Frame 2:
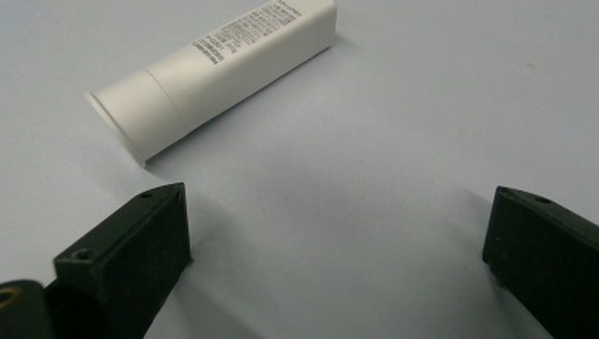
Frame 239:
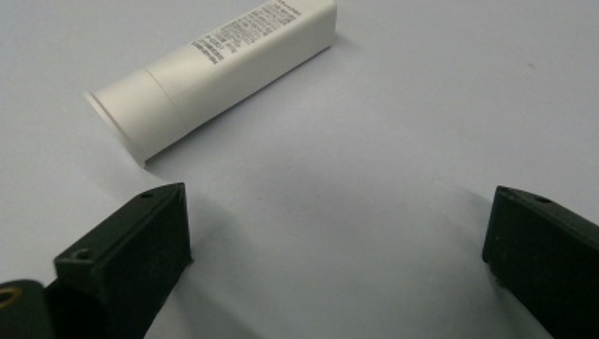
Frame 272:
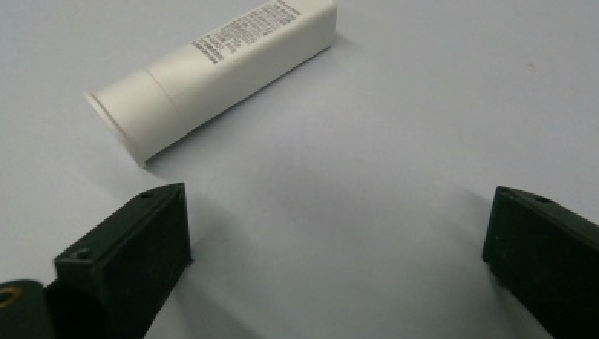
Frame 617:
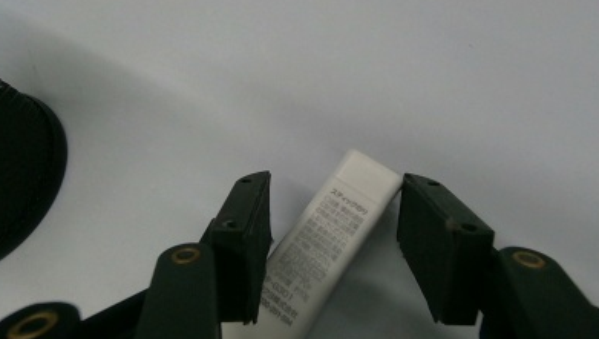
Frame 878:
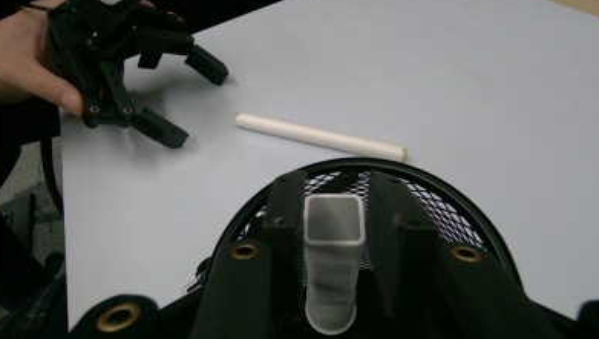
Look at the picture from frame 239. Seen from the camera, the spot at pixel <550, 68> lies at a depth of 13.4 centimeters.
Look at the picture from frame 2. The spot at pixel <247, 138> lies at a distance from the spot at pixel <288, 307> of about 5.8 centimeters.
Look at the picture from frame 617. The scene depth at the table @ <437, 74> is 13.3 centimeters.
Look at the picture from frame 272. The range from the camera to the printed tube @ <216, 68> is 10.4 centimeters.
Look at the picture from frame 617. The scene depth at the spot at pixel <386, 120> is 12.8 centimeters.
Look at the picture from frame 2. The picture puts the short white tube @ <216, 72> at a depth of 10.5 centimeters.
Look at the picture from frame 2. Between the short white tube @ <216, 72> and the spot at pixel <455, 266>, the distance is 9.3 centimeters.
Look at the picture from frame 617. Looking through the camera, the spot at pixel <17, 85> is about 15.4 centimeters away.
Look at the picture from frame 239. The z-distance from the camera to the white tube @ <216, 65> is 10.4 centimeters.
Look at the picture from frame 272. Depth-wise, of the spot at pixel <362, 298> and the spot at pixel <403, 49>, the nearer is the spot at pixel <362, 298>.
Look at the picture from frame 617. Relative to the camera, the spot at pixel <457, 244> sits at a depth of 6.2 centimeters.
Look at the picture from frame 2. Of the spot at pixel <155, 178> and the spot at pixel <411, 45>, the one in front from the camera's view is the spot at pixel <155, 178>.
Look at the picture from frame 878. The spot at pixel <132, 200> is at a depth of 25.8 centimeters.
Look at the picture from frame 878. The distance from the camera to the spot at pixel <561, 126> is 23.7 centimeters.
